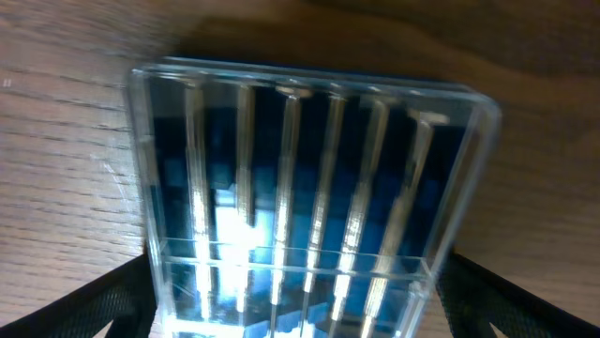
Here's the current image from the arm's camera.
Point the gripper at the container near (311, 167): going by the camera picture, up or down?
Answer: up
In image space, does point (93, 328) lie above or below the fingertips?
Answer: below
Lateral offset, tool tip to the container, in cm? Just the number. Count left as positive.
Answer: -0.4
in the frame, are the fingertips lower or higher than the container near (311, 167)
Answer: lower
